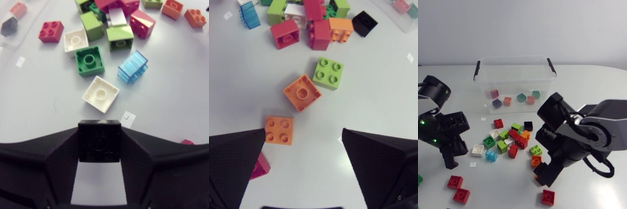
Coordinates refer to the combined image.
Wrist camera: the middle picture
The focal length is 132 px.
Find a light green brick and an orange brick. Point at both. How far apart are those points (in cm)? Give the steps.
Light green brick: at (327, 73), depth ≈ 15.0 cm
Orange brick: at (279, 130), depth ≈ 14.2 cm
Difference across the image ≈ 8.4 cm
Depth difference = 15.0 - 14.2 = 0.8 cm
Straight-line distance = √(difference across the image² + depth difference²) = √(8.4² + 0.8²) = 8.4 cm
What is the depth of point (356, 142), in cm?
8.1
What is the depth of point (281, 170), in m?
0.155
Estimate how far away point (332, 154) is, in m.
0.160
